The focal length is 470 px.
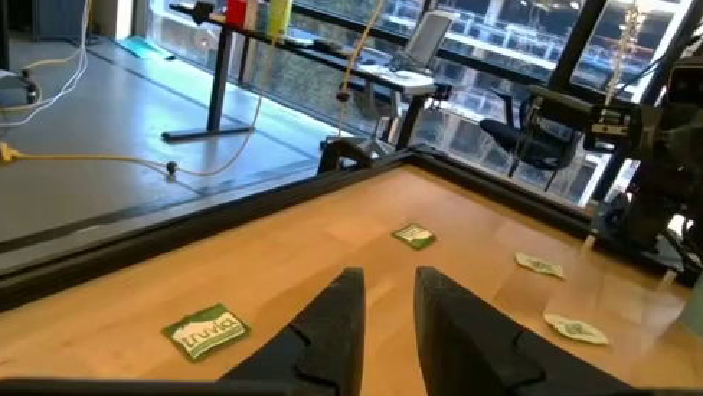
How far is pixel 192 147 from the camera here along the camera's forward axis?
279.1 centimetres

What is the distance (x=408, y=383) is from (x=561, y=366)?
298 mm

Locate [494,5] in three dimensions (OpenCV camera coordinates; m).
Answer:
(0.931, -1.258, 3.082)

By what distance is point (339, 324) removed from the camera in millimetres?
73

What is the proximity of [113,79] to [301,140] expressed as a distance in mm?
1570

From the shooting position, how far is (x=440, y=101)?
241.7 cm

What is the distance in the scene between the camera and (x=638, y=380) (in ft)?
1.374

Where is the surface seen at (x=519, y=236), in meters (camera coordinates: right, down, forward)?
(0.234, 0.054, 0.659)

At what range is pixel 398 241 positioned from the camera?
0.541 metres

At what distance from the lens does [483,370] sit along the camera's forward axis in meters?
0.065

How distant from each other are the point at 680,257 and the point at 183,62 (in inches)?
177.20

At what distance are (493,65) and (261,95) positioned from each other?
5.870 ft

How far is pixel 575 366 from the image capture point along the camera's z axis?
0.062 meters

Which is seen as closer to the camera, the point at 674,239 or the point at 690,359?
the point at 690,359

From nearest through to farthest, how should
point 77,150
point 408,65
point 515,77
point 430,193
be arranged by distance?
1. point 430,193
2. point 77,150
3. point 408,65
4. point 515,77

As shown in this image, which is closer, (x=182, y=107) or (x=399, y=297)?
(x=399, y=297)

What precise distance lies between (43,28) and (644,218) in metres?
4.445

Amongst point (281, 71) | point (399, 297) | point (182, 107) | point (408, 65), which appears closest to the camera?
point (399, 297)

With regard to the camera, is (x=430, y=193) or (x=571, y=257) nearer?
(x=571, y=257)

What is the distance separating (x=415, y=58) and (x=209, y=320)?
278.1 centimetres

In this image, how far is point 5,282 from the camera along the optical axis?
0.977 ft

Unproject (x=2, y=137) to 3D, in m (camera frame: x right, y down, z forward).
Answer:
(-1.755, -0.304, 2.260)

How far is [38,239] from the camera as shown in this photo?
1.669 metres
